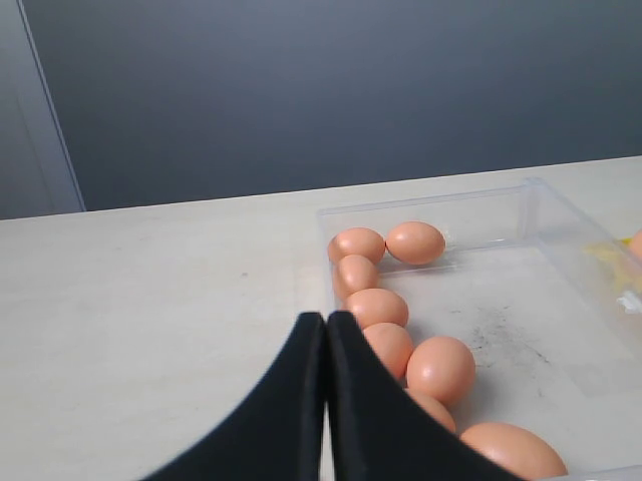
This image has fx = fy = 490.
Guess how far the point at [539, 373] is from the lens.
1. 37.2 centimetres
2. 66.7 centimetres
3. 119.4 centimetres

1

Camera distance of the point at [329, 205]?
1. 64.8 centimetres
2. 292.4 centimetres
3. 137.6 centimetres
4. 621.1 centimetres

1

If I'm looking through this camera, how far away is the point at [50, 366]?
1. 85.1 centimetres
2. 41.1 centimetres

2

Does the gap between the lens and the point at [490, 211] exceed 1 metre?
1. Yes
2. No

2

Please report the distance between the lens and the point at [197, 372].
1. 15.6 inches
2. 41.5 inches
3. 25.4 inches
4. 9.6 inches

1

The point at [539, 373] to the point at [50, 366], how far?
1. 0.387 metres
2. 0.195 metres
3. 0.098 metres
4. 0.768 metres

1

